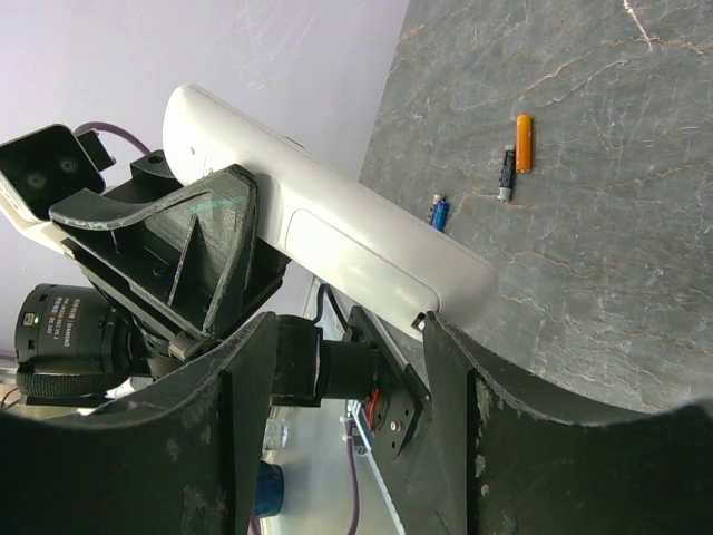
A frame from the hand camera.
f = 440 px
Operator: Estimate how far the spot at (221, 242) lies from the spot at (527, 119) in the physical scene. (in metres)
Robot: 0.250
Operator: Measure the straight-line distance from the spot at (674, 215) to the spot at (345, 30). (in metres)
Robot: 0.529
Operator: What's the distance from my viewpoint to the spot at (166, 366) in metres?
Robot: 0.269
